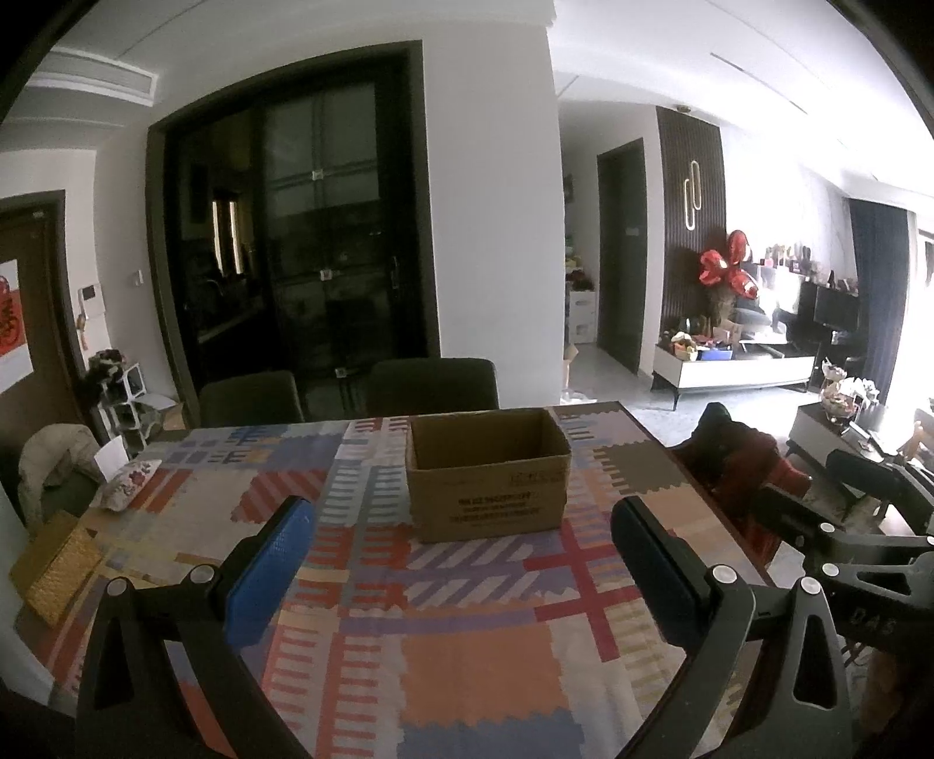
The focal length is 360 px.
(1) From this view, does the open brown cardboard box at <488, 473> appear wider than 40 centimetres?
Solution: No
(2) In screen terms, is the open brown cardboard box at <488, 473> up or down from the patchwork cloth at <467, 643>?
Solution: Up
